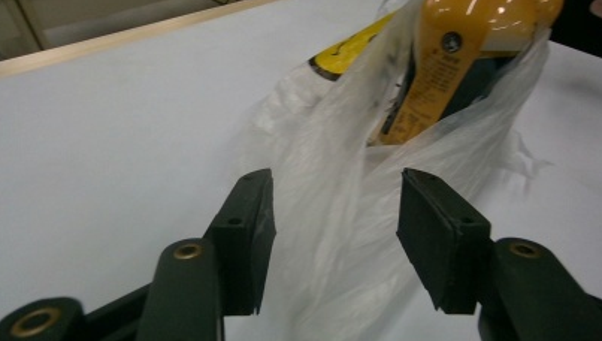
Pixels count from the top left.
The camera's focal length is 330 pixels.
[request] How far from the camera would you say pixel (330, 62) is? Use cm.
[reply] 25 cm
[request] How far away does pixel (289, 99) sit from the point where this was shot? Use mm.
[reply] 298 mm
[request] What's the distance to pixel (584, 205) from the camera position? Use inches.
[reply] 10 in
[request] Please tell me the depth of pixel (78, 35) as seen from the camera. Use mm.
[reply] 1515 mm
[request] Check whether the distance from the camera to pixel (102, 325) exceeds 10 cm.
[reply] no
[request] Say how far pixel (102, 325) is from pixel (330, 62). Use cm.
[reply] 23 cm
